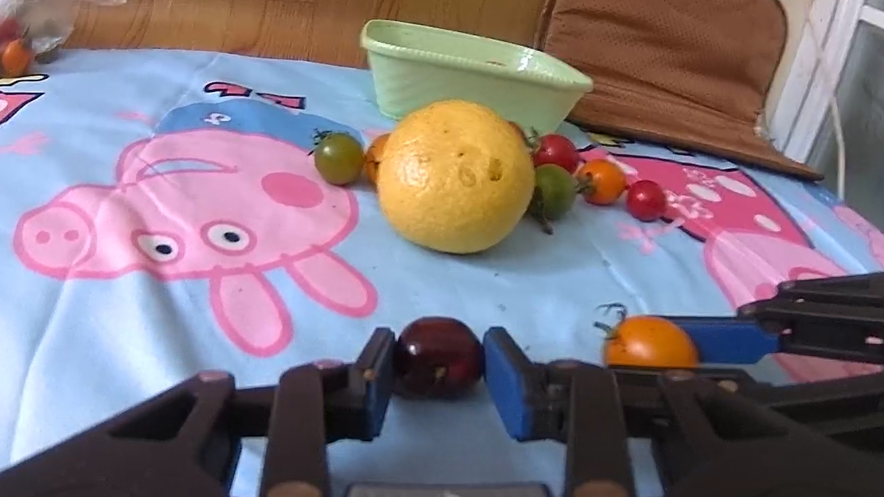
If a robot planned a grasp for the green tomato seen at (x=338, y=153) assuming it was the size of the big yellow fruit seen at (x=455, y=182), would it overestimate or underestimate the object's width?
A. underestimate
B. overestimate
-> B
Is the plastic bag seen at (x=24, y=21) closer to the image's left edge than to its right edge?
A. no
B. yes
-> B
